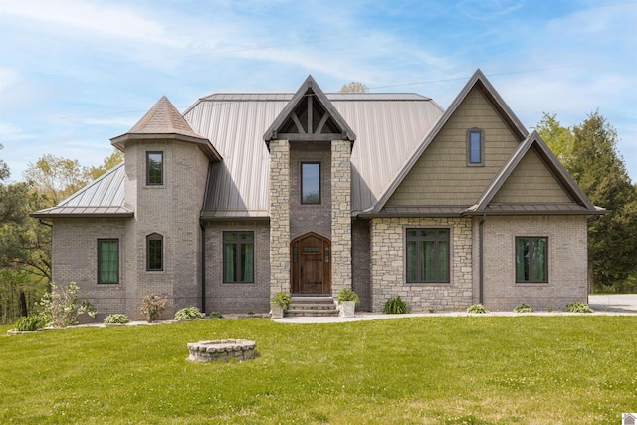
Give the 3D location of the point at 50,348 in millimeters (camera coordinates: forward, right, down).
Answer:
(12758, -6172, 3137)

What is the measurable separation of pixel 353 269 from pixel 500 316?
5.81 m

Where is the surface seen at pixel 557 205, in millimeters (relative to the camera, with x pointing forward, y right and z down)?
(18656, 8054, -234)

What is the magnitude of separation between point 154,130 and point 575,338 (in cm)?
1408

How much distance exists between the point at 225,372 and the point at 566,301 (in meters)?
13.2

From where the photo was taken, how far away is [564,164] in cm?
4159

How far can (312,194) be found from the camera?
2034cm

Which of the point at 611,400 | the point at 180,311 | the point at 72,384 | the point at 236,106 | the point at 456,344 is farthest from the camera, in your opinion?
the point at 236,106

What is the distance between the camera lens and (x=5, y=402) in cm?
850

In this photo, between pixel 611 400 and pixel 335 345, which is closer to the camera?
pixel 611 400

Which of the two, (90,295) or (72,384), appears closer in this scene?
(72,384)

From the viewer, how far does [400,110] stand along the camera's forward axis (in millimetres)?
24125

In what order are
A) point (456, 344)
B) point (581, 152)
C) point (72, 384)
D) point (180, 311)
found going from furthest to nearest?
1. point (581, 152)
2. point (180, 311)
3. point (456, 344)
4. point (72, 384)

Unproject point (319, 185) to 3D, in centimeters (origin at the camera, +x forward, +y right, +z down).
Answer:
(2033, 5, -99)

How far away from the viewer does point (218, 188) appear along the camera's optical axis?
69.1 ft

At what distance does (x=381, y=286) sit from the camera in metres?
18.8

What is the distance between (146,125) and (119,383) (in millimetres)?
11618

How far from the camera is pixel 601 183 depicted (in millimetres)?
36062

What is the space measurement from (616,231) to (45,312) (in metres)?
33.1

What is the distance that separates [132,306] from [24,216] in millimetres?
12108

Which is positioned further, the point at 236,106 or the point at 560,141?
the point at 560,141

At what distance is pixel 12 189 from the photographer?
26.6 metres

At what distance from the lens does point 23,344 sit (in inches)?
534
